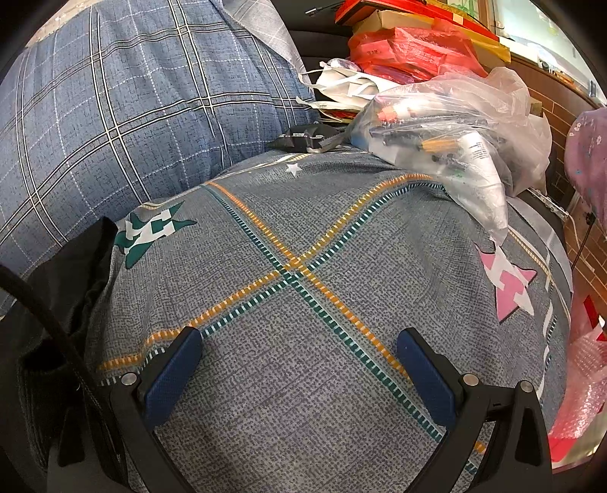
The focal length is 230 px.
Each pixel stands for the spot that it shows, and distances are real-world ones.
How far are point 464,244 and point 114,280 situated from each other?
29.4cm

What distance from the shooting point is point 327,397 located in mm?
96

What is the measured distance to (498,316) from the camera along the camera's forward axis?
11.4cm

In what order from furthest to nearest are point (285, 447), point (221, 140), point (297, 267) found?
point (221, 140), point (297, 267), point (285, 447)

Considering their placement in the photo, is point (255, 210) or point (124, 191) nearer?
point (255, 210)

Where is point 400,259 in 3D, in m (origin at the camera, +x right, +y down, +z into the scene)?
(0.067, -0.001, 0.148)

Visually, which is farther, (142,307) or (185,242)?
(185,242)

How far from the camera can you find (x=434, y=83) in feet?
0.661

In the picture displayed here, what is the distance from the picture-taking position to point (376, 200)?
0.594ft

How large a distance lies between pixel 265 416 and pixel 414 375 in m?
0.071

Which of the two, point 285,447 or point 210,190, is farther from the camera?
point 210,190

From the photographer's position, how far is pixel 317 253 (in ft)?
0.508

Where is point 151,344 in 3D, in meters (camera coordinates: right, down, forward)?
(-0.086, 0.048, 0.110)

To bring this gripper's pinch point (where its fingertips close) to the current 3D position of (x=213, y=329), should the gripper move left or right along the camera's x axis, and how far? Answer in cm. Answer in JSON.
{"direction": "left", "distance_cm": 5.0}

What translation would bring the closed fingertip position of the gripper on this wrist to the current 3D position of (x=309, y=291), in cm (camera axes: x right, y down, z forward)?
(0.4, -1.9, 0.7)

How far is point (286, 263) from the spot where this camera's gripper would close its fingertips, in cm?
4.3

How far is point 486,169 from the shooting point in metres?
0.163

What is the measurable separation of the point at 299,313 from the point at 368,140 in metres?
0.278

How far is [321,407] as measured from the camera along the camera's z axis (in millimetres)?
93

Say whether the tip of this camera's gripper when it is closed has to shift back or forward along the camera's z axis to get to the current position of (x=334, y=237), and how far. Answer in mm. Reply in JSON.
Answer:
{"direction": "forward", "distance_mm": 33}

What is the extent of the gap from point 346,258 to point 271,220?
69 mm

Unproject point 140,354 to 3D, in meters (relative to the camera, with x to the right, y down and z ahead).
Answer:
(-0.096, 0.056, 0.109)

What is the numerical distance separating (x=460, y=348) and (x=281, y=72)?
452mm

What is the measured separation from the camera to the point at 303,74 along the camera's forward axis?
1.079ft

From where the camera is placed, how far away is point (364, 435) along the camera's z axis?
0.082 meters

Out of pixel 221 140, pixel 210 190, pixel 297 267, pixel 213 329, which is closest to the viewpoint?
pixel 213 329

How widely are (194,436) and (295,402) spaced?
0.178ft
